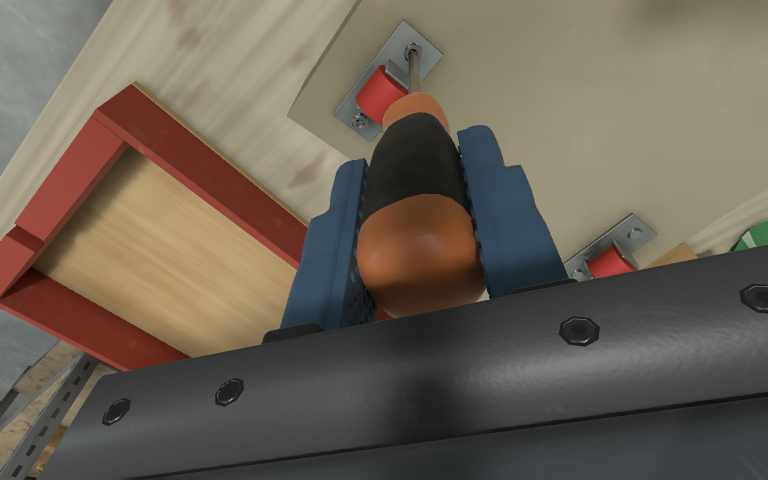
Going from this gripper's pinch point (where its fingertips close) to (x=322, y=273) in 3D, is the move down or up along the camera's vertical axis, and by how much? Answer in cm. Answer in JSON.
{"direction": "down", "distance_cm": 3.1}

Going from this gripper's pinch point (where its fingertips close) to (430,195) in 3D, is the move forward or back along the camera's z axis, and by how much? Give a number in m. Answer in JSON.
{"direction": "back", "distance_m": 0.044}

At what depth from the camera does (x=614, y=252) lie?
0.338 m

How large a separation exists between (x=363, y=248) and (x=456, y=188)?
0.030 meters

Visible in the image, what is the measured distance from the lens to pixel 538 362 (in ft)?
0.182

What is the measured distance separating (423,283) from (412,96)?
0.307 ft

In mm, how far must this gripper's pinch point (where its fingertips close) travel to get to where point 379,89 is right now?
126

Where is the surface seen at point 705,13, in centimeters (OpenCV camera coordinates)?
(18.2, -12.8, 25.7)

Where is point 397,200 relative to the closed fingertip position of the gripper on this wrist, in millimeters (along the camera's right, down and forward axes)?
(-8, 14, -41)

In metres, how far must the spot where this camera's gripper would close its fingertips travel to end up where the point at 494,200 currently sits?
0.050

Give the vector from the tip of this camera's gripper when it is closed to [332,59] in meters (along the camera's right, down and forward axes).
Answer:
(-0.043, -0.088, 0.129)

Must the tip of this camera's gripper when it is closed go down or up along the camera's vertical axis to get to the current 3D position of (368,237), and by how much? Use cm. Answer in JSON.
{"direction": "down", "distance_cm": 2.3}

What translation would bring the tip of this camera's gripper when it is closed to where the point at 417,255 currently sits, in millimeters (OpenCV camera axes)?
(-4, 27, -50)

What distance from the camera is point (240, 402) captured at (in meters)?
0.066

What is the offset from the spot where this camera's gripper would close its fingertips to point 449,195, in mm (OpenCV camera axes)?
(4, 13, -42)

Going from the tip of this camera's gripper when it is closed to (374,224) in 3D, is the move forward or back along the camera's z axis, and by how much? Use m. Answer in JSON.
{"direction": "back", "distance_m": 0.043}

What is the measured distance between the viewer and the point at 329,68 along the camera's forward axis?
283mm

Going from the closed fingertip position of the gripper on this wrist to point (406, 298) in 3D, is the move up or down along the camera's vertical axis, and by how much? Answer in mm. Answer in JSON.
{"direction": "down", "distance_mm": 37}

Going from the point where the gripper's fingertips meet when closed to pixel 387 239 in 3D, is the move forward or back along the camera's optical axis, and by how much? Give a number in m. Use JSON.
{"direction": "back", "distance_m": 0.048}

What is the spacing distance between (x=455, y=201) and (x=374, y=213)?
0.020m
